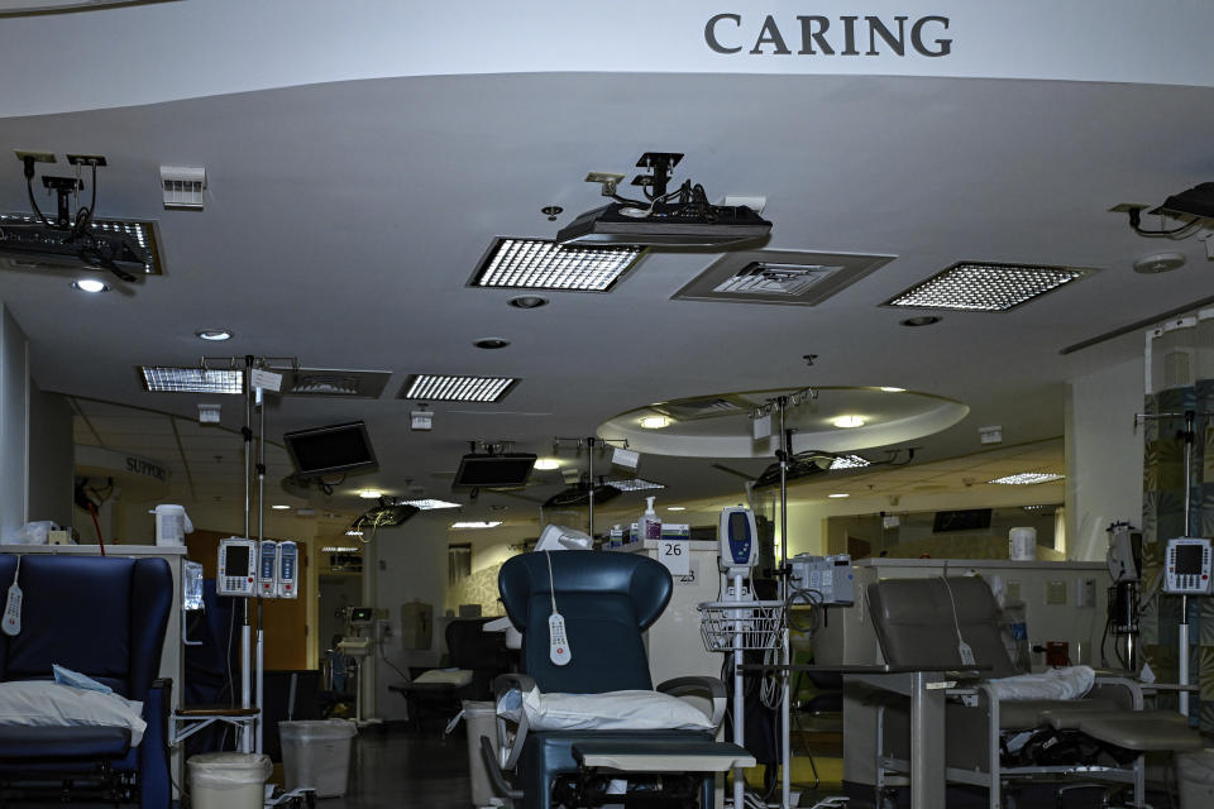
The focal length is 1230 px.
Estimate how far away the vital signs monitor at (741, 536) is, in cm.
530.1
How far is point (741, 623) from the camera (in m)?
5.129
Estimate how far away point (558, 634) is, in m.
4.762
